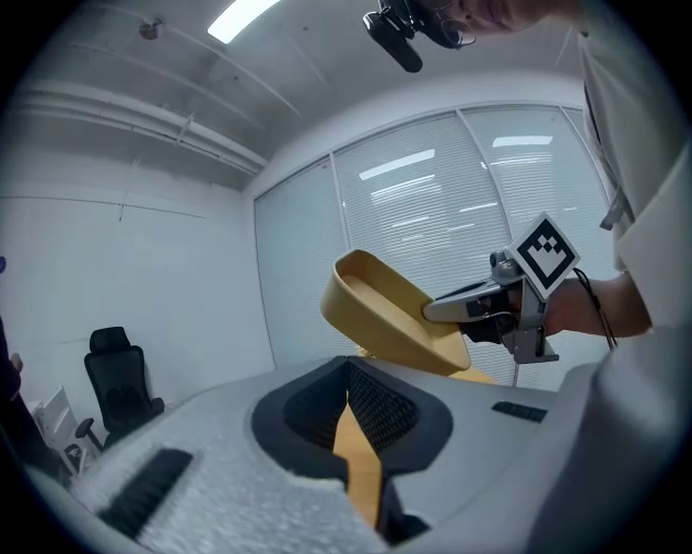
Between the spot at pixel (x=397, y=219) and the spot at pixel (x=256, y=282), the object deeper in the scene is the spot at pixel (x=256, y=282).
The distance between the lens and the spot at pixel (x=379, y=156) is 1.10 m.
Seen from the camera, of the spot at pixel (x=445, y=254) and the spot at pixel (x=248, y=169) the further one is the spot at pixel (x=248, y=169).
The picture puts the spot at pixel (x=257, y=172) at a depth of 1.71 m.
